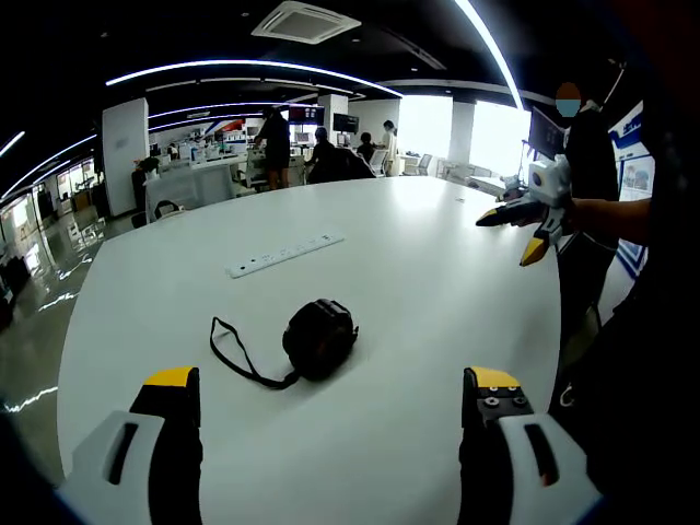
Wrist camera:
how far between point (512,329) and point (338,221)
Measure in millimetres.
569 millimetres
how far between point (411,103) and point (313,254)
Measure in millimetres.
6393 millimetres
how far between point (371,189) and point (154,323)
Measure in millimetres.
1102 millimetres
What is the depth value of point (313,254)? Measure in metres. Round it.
0.53 metres
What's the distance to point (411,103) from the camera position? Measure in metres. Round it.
4.85 metres
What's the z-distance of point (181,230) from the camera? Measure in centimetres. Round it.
63 centimetres
